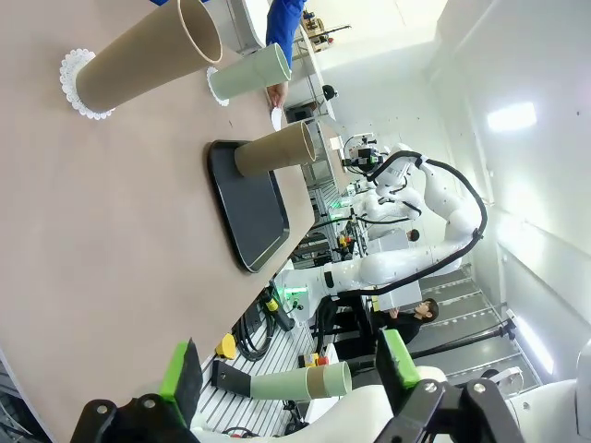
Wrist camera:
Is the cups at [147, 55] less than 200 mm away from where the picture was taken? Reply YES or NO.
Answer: NO
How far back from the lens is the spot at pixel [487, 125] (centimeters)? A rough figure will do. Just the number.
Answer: 377
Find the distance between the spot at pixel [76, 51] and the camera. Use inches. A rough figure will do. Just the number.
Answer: 12
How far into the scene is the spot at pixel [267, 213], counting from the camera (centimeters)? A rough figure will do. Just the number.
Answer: 84
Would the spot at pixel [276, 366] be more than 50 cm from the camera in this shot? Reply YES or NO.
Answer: YES
